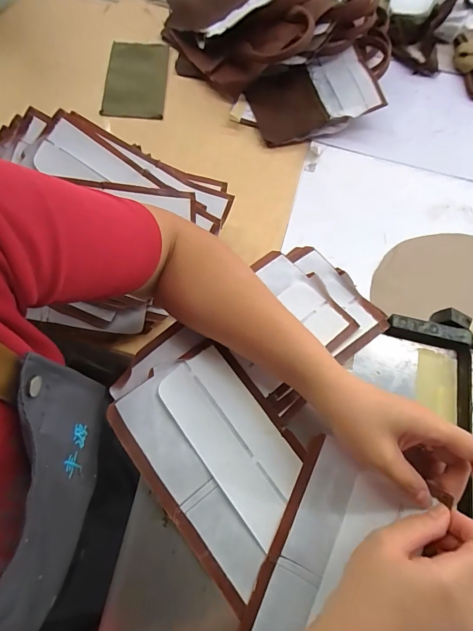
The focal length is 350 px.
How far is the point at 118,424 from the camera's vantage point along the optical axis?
1.013 feet

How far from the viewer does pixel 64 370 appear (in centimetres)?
25.2

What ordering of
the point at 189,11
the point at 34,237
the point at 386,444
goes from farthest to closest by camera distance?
the point at 189,11, the point at 386,444, the point at 34,237

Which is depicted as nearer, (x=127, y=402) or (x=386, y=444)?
(x=386, y=444)

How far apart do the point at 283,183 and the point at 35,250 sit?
479mm

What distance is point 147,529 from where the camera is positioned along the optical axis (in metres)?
0.302

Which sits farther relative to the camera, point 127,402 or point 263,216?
point 263,216

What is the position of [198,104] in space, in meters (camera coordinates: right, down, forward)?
(-0.071, -0.395, 0.656)

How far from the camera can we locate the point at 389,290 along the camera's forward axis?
20.71 inches

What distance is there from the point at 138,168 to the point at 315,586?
483 mm

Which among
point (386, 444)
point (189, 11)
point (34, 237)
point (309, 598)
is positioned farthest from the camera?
point (189, 11)

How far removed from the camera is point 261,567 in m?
0.291

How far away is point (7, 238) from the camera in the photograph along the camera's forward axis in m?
0.191

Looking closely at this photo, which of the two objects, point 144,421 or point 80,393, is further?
point 144,421

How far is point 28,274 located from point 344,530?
0.987 feet

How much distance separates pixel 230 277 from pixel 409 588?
0.794 ft

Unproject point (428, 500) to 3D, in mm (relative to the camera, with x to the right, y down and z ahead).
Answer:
(140, 135, 256)

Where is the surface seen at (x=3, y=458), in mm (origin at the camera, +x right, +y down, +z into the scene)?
(-140, 85, 210)

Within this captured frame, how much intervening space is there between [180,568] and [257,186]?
0.539m

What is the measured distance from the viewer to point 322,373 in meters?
0.275

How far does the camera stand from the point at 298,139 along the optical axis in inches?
24.36

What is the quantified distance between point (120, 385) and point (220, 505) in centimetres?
14.1

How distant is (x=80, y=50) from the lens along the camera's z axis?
0.685 m
